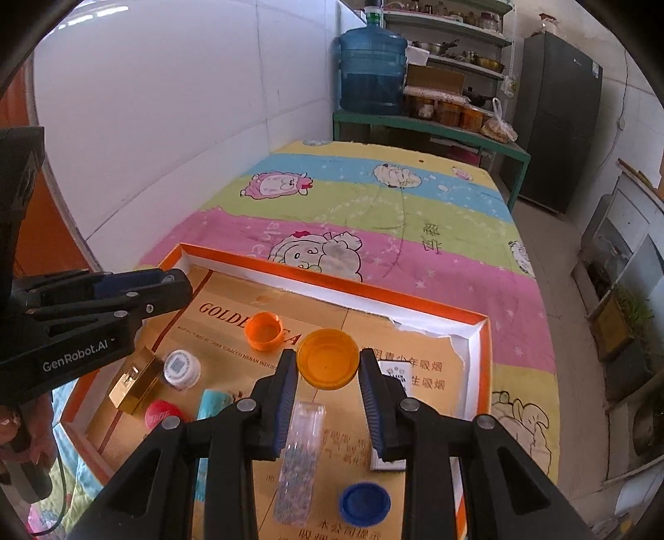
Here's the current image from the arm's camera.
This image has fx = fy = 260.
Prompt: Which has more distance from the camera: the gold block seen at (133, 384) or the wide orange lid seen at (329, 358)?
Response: The gold block

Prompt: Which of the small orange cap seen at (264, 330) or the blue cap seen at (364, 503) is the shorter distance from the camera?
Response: The blue cap

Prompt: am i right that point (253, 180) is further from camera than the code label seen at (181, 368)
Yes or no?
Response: Yes

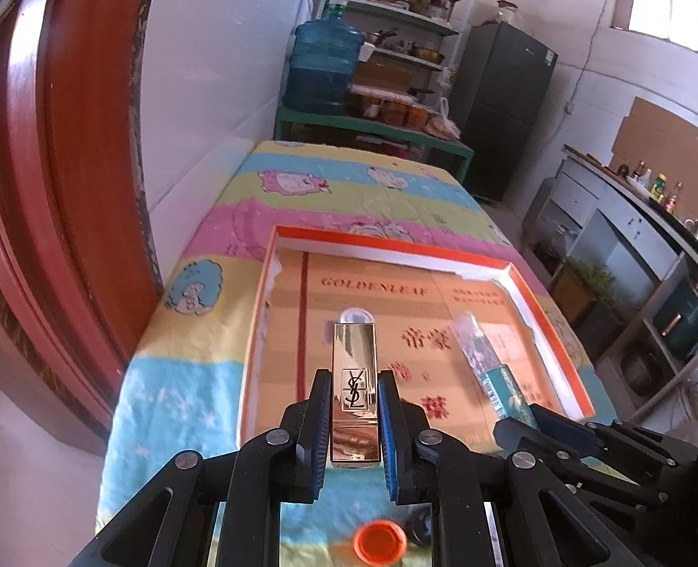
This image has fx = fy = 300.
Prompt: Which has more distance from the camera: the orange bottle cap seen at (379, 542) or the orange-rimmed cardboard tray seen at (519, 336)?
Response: The orange-rimmed cardboard tray

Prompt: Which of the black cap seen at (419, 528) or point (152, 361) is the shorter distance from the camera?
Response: The black cap seen at (419, 528)

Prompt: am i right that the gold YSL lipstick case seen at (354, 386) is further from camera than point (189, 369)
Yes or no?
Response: No

